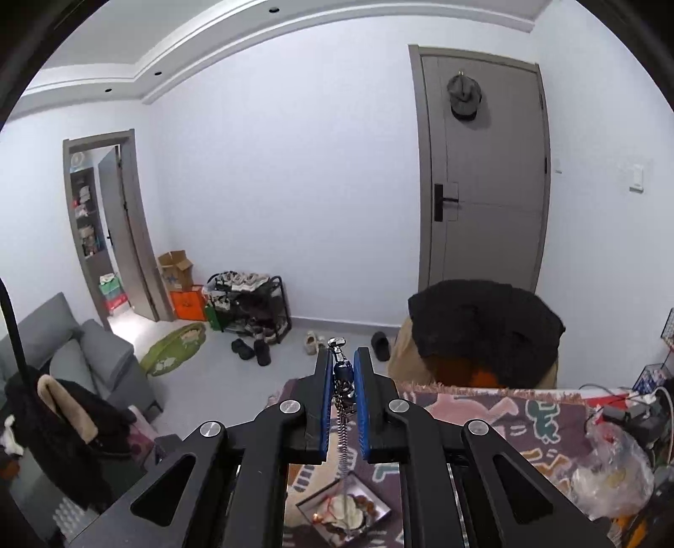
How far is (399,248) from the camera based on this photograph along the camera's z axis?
1646 millimetres

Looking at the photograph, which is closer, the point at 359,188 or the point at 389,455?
the point at 389,455

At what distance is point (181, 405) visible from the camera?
1.36 metres

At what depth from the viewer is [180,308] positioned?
229.3 centimetres

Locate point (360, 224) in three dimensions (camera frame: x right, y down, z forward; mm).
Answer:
(127, -426, 1645)

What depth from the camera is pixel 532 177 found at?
46.38 inches

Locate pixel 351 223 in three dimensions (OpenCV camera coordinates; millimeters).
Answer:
(64, -434, 1657)

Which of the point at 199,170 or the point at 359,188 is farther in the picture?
the point at 199,170

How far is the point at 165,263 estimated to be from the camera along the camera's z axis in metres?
2.11

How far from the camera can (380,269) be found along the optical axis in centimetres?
175.3

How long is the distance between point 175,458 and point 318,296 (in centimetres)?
193.1

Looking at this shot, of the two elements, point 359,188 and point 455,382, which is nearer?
point 455,382

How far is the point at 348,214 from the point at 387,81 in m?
0.93

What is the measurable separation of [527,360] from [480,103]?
4.702 feet

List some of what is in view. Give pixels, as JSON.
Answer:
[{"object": "chain", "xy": [343, 447]}]

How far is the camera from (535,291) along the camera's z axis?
4.825ft

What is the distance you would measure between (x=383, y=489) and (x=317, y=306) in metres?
1.70

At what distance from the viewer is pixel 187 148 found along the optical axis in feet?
5.45
